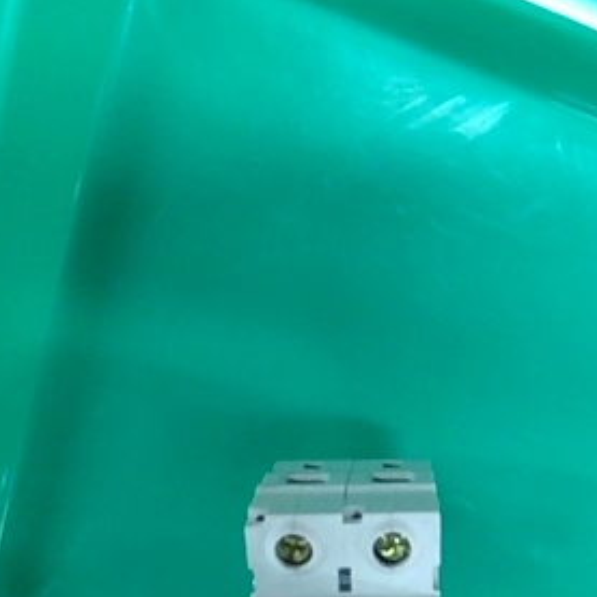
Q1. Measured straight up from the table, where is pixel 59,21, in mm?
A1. 16 mm

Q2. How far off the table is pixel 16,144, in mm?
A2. 20 mm

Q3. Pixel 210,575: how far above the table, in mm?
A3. 0 mm

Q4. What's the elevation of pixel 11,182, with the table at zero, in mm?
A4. 19 mm

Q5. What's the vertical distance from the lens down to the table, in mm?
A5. 202 mm

